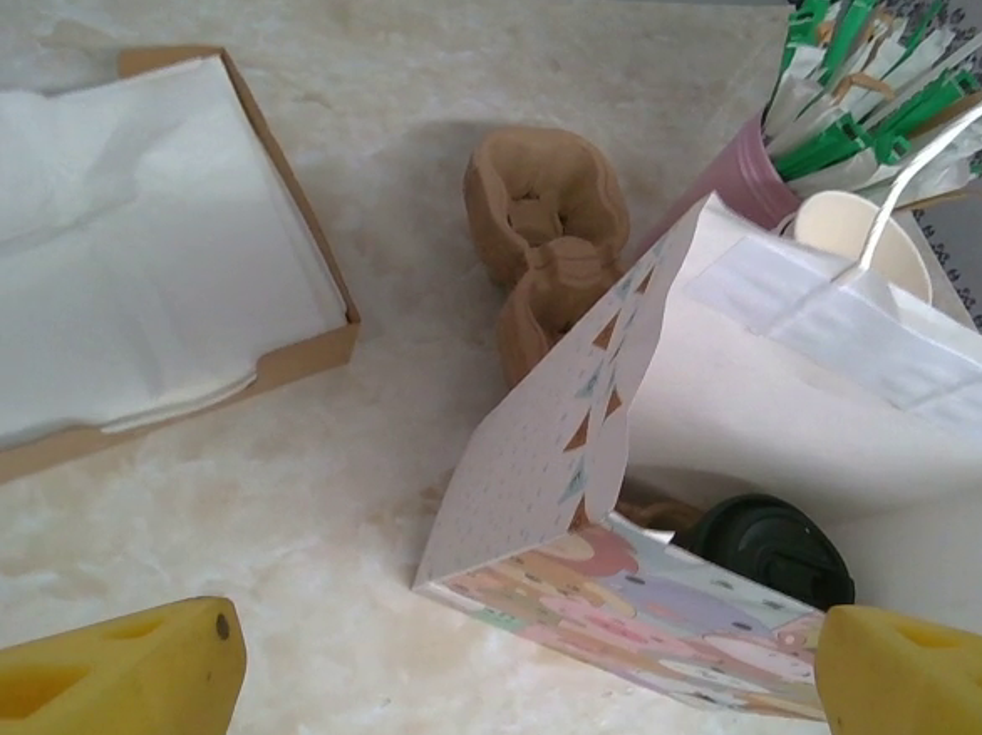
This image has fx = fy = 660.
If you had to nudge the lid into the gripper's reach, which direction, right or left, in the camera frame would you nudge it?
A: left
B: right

A

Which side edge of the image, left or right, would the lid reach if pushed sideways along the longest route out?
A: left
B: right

A

